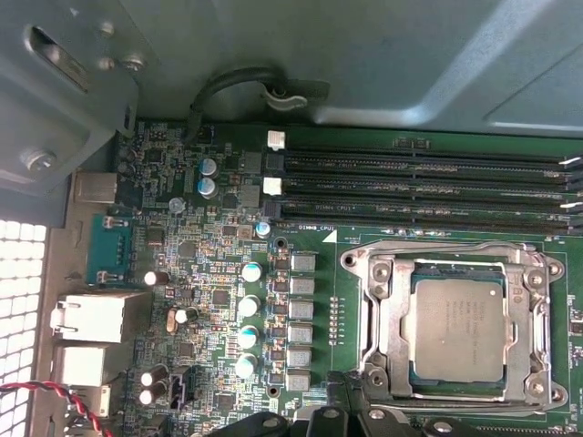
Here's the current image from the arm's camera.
Looking through the camera, the silvery cpu cover at [392, 319] is about 15.7 centimeters away.
Between the spot at [495, 101] and the silvery cpu cover at [392, 319], the distance is 9.9 centimeters.
Seen from the camera, the spot at [79, 32] lies at a depth of 9.8 centimeters.
Relative to the camera, the greyish-gold cpu at [457, 330] sits at a depth of 15.5 centimeters.
The depth of the spot at [5, 158] is 9.5 centimeters.
The distance from the camera to the spot at [207, 357] comes out to 16.3 centimeters.
Of the spot at [172, 267] and the spot at [373, 421], nearest the camera position is the spot at [373, 421].
From where the picture was taken, the spot at [18, 310] is about 12.2 centimeters away.
